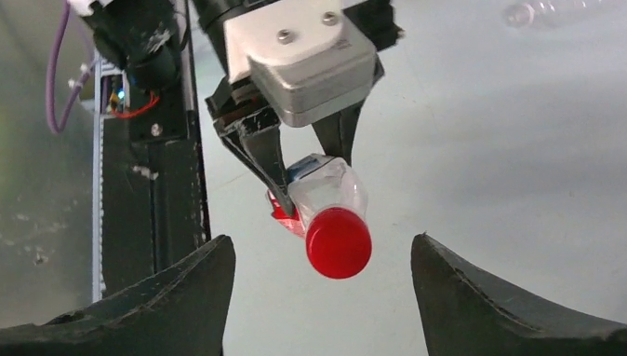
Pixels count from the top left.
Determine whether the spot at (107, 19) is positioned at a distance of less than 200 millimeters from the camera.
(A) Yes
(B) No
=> B
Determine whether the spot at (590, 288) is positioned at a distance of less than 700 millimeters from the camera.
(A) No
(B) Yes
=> B
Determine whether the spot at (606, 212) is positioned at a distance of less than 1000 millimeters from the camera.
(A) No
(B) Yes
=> B
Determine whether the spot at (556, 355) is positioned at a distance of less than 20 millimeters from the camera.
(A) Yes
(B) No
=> B
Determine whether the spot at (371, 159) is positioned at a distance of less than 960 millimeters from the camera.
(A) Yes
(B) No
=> A
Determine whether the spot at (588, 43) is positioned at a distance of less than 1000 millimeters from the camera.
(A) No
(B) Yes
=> B
